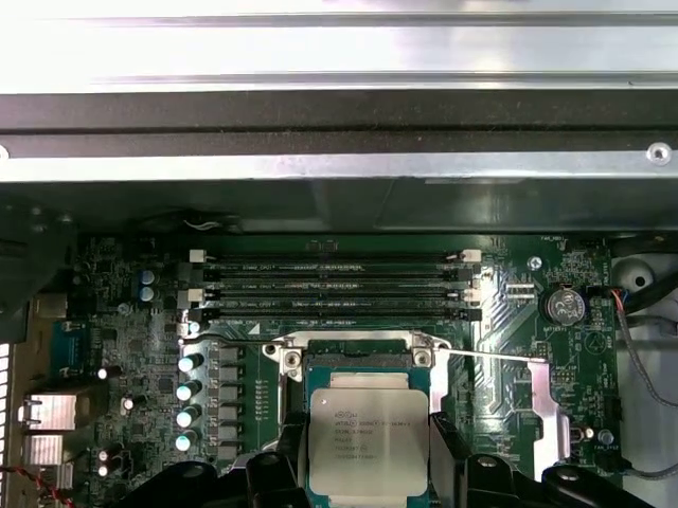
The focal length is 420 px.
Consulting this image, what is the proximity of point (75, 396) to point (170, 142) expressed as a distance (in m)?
0.174

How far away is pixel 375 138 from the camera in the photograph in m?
0.086

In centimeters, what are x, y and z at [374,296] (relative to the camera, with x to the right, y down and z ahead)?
(2.0, 2.0, 23.0)

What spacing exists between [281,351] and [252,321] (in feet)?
0.077

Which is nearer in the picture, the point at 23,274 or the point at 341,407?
the point at 341,407

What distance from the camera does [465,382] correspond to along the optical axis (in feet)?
0.748

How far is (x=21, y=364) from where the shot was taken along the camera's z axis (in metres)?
0.201

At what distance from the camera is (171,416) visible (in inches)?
8.96

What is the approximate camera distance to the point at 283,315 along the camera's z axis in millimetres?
231

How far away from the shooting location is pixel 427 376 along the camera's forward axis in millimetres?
158

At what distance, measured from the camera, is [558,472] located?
4.11 inches

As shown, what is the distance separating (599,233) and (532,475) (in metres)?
0.138

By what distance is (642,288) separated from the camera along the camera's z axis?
0.243 meters

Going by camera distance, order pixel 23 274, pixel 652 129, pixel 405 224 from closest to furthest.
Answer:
pixel 652 129, pixel 23 274, pixel 405 224

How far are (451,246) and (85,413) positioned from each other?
21.0cm

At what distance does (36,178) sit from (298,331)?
159 mm

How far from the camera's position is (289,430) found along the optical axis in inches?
5.62

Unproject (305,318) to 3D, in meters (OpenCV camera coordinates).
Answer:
(-0.018, 0.032, 0.231)

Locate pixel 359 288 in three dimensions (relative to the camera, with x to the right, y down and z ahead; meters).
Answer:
(0.012, 0.016, 0.231)

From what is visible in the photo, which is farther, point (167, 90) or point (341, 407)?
point (341, 407)

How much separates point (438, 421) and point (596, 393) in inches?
5.39

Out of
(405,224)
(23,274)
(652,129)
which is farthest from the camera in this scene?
(405,224)

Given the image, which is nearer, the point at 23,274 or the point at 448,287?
the point at 23,274
